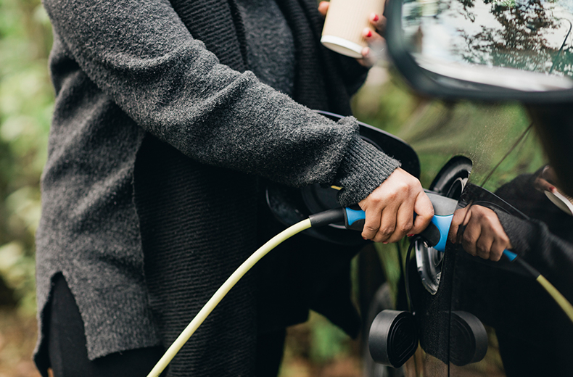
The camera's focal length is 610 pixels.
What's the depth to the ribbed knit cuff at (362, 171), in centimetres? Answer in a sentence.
The distance from the camera to the ribbed knit cuff at (362, 171) is 79.3 cm.

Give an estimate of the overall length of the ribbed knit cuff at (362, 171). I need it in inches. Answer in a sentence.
The real-world length of the ribbed knit cuff at (362, 171) comes to approximately 3.3 in.

